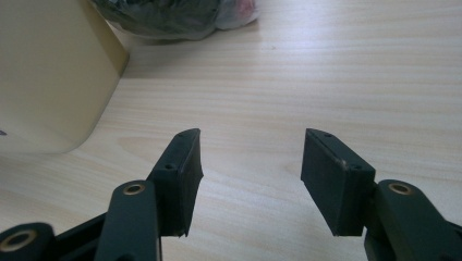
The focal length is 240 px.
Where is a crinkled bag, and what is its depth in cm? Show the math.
Location: (156, 19)
Opposite edges: (107, 20), (253, 20)
Apparent span = 253 - 107 = 146 px
Actual span ~ 14.0 cm
Distance from the camera = focal length * actual span / apparent span = 240 * 14.0 / 146 = 23.0 cm
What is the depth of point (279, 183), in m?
0.154
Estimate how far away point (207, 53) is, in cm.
24.4
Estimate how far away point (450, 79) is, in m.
0.161
